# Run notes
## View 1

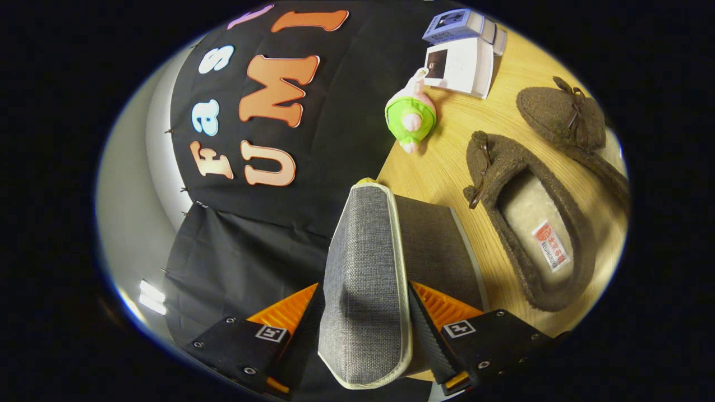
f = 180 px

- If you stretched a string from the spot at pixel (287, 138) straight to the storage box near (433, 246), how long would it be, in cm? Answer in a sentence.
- Measured point to point, the spot at pixel (287, 138) and the storage box near (433, 246) are 75.6 cm apart.
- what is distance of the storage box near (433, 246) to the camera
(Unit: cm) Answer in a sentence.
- Looking through the camera, the storage box near (433, 246) is about 21.2 cm away.
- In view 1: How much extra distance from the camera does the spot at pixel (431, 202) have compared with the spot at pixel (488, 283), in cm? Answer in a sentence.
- Compared with the spot at pixel (488, 283), the spot at pixel (431, 202) is farther from the lens by 18.7 cm.
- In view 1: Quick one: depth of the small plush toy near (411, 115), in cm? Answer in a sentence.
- The distance between the lens and the small plush toy near (411, 115) is 31.9 cm.
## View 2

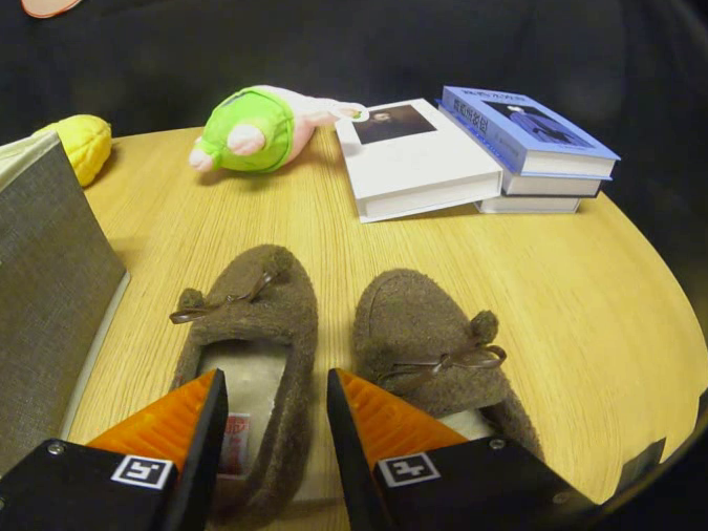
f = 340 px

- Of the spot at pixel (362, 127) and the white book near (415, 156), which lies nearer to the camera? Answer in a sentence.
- Of the spot at pixel (362, 127) and the white book near (415, 156), the camera is closer to the white book near (415, 156).
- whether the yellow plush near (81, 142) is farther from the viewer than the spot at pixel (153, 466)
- Yes.
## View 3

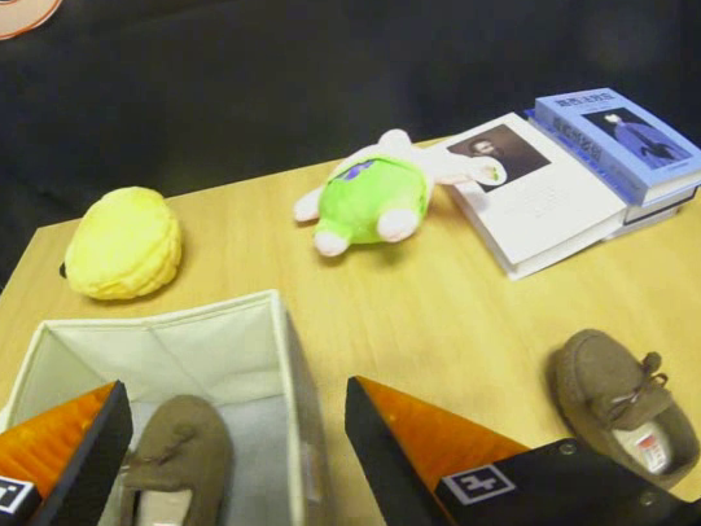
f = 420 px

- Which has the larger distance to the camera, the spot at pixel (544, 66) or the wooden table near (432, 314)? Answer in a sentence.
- Between the spot at pixel (544, 66) and the wooden table near (432, 314), the one lying at greater depth is the spot at pixel (544, 66).
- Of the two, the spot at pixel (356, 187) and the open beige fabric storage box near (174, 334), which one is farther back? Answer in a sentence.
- In terms of distance to the camera, between the spot at pixel (356, 187) and the open beige fabric storage box near (174, 334) the larger belongs to the spot at pixel (356, 187).
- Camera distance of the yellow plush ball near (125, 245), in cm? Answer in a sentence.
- From the lens, the yellow plush ball near (125, 245) is about 43.7 cm away.
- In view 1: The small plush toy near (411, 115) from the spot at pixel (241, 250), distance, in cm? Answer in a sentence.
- The segment joining the small plush toy near (411, 115) and the spot at pixel (241, 250) has a length of 114.4 cm.
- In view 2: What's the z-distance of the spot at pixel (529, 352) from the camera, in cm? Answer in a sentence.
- The spot at pixel (529, 352) lies at roughly 25.3 cm from the camera.
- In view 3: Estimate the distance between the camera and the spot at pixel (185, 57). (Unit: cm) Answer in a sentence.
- The spot at pixel (185, 57) has a depth from the camera of 56.6 cm.
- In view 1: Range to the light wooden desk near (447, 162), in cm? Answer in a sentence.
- From the lens, the light wooden desk near (447, 162) is about 32.8 cm away.
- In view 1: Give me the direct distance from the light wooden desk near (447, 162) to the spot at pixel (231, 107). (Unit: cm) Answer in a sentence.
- Measured point to point, the light wooden desk near (447, 162) and the spot at pixel (231, 107) are 89.3 cm apart.
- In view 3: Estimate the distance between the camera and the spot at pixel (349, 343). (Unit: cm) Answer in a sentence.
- The spot at pixel (349, 343) is at a depth of 42.4 cm.
